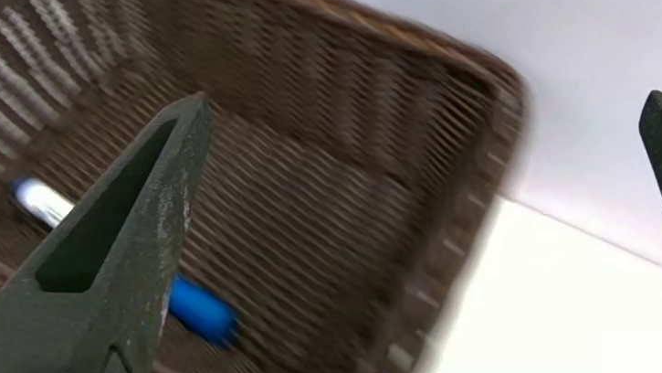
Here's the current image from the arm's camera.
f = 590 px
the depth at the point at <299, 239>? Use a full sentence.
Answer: The camera is separated from the point at <299, 239> by 33.6 cm.
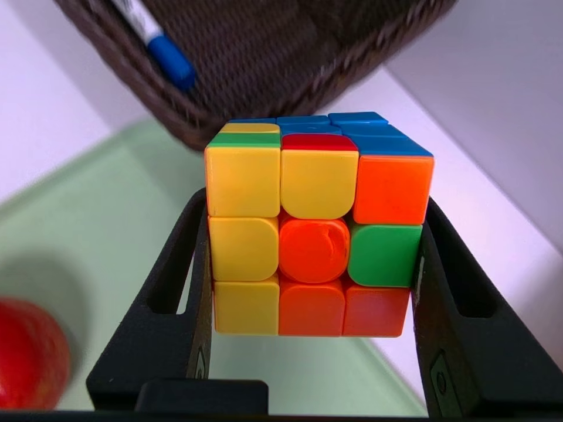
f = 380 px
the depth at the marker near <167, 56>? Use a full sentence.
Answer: The camera is separated from the marker near <167, 56> by 25.8 cm.
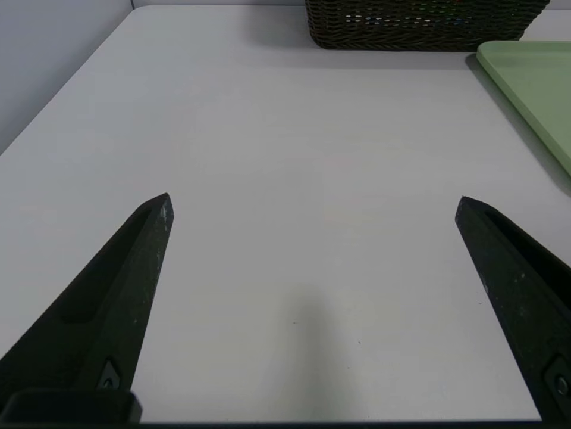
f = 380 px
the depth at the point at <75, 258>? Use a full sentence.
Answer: The camera is separated from the point at <75, 258> by 22.2 cm.
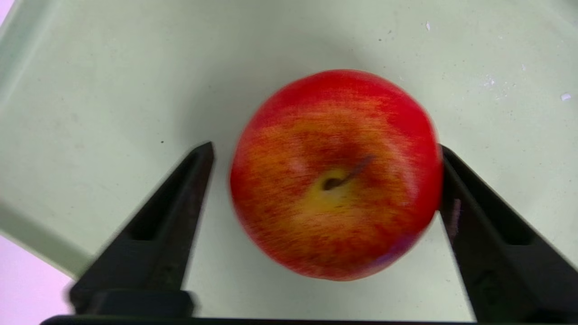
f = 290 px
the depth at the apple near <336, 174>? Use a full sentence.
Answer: The camera is separated from the apple near <336, 174> by 9.4 cm.
